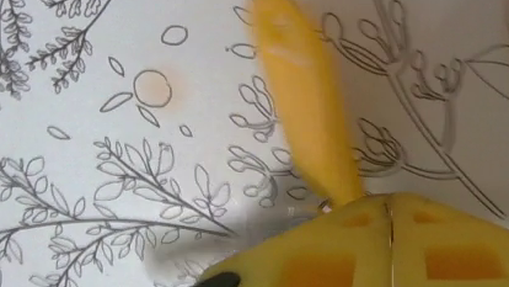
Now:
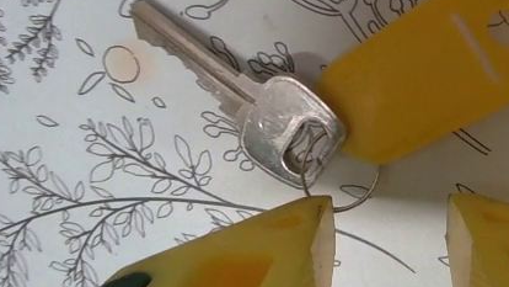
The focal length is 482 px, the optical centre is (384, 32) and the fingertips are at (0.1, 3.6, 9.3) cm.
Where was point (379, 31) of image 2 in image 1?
[421, 95]
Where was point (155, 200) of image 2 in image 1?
[162, 225]
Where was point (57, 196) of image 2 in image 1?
[53, 209]
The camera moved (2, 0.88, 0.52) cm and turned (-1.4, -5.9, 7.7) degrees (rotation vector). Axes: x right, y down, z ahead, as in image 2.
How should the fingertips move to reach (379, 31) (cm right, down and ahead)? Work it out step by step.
Match in image 1: (421, 95)
Lens distortion: small
With the camera's turn undone = (421, 95) rotated by (1.4, 5.9, -7.7) degrees = (479, 75)
Shift in x = 479 - 379 = 100 px
Pixels from centre = 479 - 384 = 95 px
Depth = (focal length × move right - pixels from centre × move ahead) / shift = (482 × 2 - 95 × 0.52) / 100 = (964 - 49.4) / 100 = 914.6 / 100 = 9.1 cm
Right of the camera = (x - centre x) × depth / focal length = (379 - 384) × 9.1 / 482 = -0.1 cm
Down from the camera = (y - centre y) × depth / focal length = (31 - 32) × 9.1 / 482 = 0.0 cm
Offset = (right, down, depth) - fingertips = (-0.1, 0.0, 9.1) - (0.1, 3.6, 9.3) = (-0.2, -3.6, -0.2) cm
Is that point where the fingertips would close? no
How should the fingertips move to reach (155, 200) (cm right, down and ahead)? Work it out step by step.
Match in image 1: (162, 225)
Lens distortion: small
With the camera's turn undone = (162, 225) rotated by (1.4, 5.9, -7.7) degrees = (247, 228)
Shift in x = 247 - 155 = 92 px
Pixels from centre = 247 - 384 = -137 px
Depth = (focal length × move right - pixels from centre × move ahead) / shift = (482 × 2 - (-137) × 0.52) / 92 = (964 - (-71.24)) / 92 = 1035.24 / 92 = 11.3 cm
Right of the camera = (x - centre x) × depth / focal length = (155 - 384) × 11.3 / 482 = -5.4 cm
Down from the camera = (y - centre y) × depth / focal length = (200 - 32) × 11.3 / 482 = 3.9 cm
Offset = (right, down, depth) - fingertips = (-5.4, 3.9, 11.3) - (0.1, 3.6, 9.3) = (-5.5, 0.3, 2.0) cm
Is that point where the fingertips would close? no
